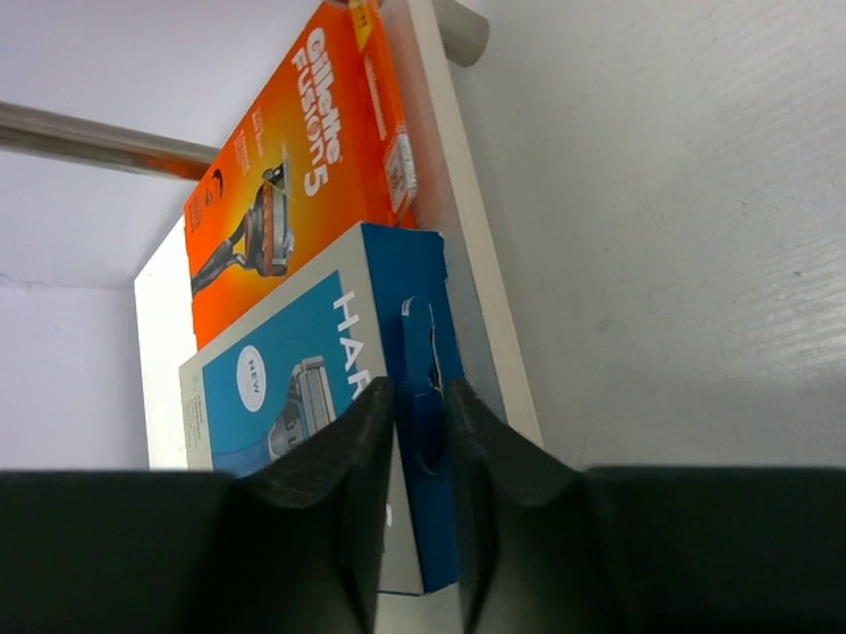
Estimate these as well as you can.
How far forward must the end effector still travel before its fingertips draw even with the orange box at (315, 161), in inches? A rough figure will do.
4

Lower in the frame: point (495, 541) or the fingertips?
point (495, 541)

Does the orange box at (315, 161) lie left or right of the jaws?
left

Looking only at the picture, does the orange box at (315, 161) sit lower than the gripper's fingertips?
no

